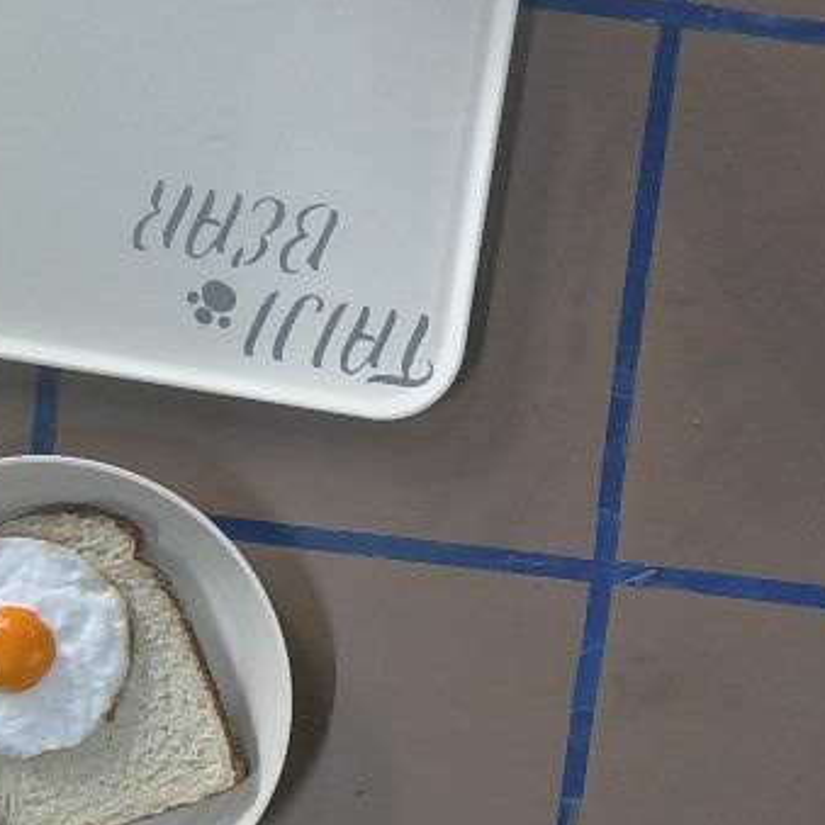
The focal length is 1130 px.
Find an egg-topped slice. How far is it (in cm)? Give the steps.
Pixel: (13, 631)
Opposite edges: (13, 539), (13, 755)
Size in the image = 755 - 539 = 216 px
True size ≈ 9.0 cm
Depth = focal length × true size / size in the image = 1130 × 9.0 / 216 = 47.1 cm
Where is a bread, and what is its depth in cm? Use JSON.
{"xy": [164, 753], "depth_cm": 47.5}
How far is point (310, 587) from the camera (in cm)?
49.0
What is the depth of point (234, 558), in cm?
46.1
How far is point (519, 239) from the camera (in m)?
0.481
